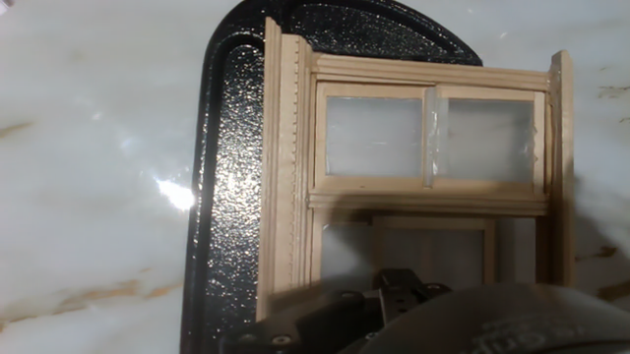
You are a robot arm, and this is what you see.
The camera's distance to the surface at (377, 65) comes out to 8.3in.
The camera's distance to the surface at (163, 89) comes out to 9.0in.
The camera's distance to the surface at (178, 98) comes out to 9.0in.
